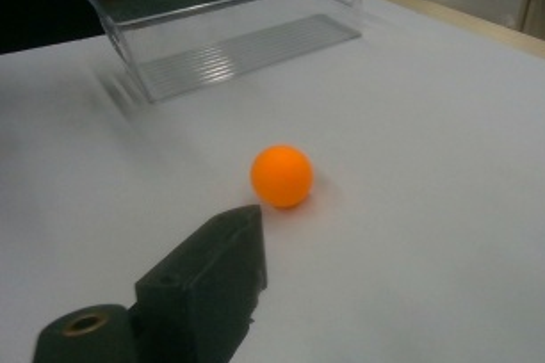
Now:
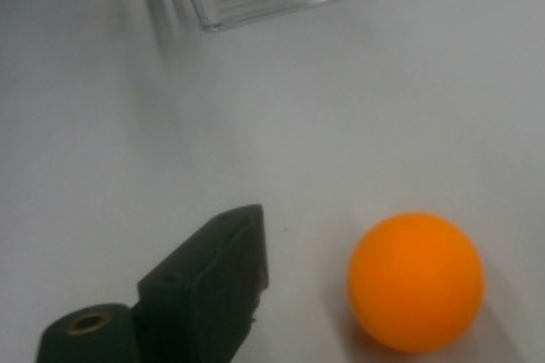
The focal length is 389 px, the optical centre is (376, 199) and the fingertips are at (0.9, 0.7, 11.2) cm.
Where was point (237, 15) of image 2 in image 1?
[172, 93]
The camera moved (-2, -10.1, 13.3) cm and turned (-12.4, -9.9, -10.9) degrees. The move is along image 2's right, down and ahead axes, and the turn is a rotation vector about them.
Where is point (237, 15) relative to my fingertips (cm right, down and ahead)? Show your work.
In image 1: (172, 93)
Lens distortion: small
Without the rotation = (172, 93) rotated by (12.4, 9.9, 10.9) degrees = (268, -26)
Parallax in y = -26 - 15 = -41 px
Pixels from centre = -26 - 199 = -225 px
Depth = (focal length * move down - pixels from centre * move ahead) / parallax = (389 * (-10.1) - (-225) * 13.3) / (-41) = (-3928.9 - (-2992.5)) / (-41) = -936.4 / (-41) = 22.8 cm
Right of the camera ~ -8.3 cm
Down from the camera ~ -11.0 cm
Offset = (right, down, depth) - fingertips = (-8.3, -11.0, 22.8) - (0.9, 0.7, 11.2) = (-9.2, -11.7, 11.6) cm
Would the fingertips close on that exact spot? no
